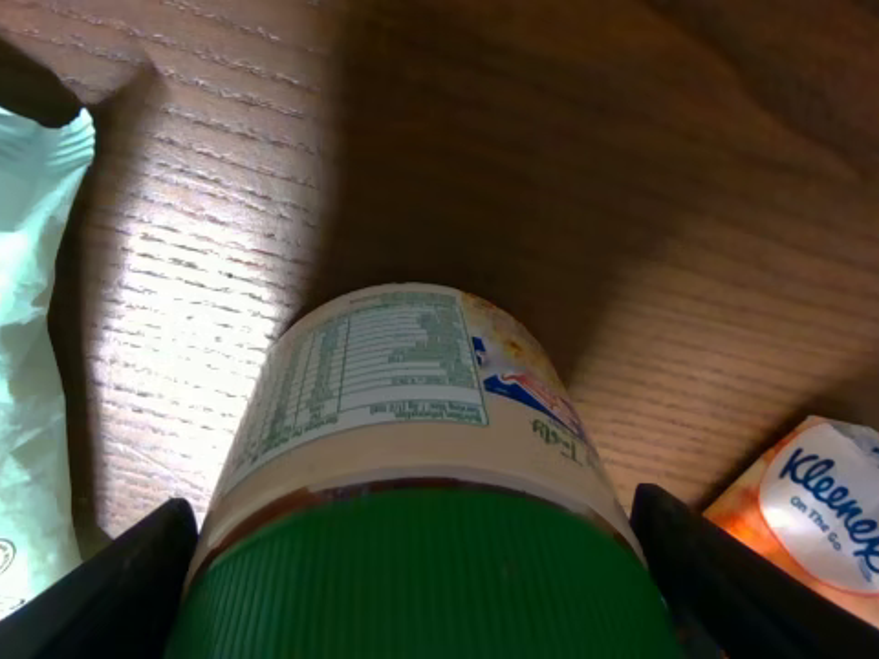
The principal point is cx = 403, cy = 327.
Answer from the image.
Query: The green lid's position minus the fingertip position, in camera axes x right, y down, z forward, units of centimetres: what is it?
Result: (0.0, -0.9, -3.3)
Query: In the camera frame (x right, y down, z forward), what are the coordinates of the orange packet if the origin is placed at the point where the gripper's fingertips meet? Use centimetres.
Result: (8.7, 0.2, 2.5)
